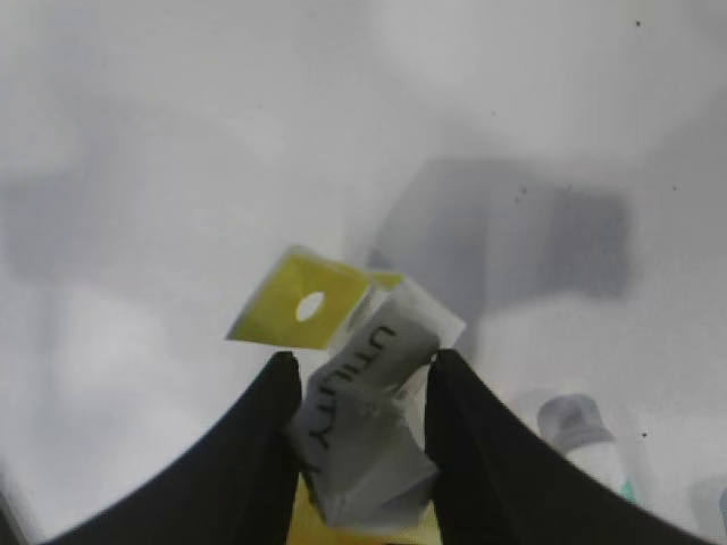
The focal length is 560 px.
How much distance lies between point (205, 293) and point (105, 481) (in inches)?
2.30

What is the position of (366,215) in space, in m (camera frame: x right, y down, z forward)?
(0.000, -0.009, 0.137)

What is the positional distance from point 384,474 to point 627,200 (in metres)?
0.086

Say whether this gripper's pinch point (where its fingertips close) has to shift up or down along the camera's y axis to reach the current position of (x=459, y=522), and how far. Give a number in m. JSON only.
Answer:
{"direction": "down", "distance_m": 0.019}

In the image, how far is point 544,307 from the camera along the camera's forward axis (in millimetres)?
137

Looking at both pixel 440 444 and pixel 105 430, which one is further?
pixel 105 430

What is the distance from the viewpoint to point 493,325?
0.138m

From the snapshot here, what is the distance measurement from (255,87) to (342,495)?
9.4 cm

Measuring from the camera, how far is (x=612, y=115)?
0.131 m

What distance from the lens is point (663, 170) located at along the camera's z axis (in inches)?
5.17

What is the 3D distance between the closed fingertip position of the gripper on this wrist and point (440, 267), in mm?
33

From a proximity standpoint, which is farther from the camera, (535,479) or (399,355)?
(399,355)

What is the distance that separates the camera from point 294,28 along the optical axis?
5.24 inches

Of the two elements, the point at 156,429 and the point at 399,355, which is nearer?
the point at 399,355

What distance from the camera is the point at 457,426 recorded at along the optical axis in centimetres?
9.0

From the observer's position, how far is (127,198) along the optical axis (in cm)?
14.0

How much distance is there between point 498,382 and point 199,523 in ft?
0.305

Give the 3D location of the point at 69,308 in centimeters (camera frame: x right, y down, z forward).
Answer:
(-7.6, 1.5, 14.4)

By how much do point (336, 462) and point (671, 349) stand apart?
0.295 feet

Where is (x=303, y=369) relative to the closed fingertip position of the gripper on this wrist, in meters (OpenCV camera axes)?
(-0.014, 0.004, 0.017)

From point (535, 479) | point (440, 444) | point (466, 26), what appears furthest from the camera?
point (466, 26)

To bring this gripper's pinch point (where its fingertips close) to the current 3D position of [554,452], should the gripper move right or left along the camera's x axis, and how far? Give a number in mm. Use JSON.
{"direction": "right", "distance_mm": 28}

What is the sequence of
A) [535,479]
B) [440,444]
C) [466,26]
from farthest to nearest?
[466,26] > [440,444] > [535,479]

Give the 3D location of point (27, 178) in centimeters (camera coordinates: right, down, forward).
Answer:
(-8.5, -1.8, 14.1)

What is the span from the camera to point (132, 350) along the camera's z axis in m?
0.145

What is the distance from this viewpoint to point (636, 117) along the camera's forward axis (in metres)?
0.130
